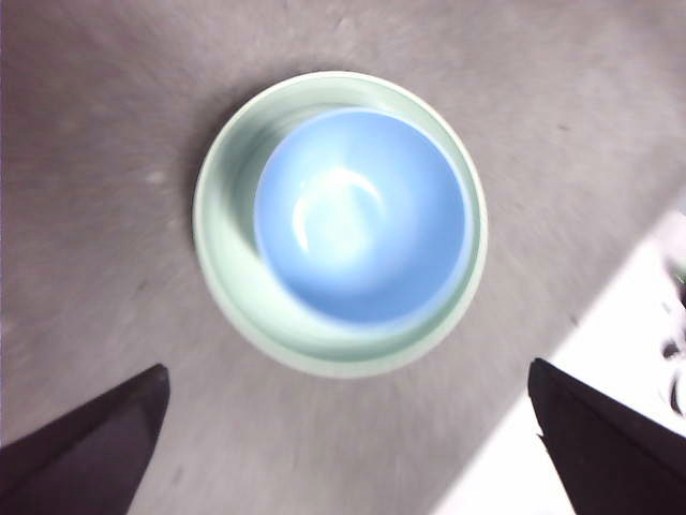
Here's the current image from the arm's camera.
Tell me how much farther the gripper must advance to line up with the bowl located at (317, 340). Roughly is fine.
182 millimetres

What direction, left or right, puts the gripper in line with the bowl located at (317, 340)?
left

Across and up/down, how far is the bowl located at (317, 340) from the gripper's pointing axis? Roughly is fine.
24 millimetres left, 96 millimetres down

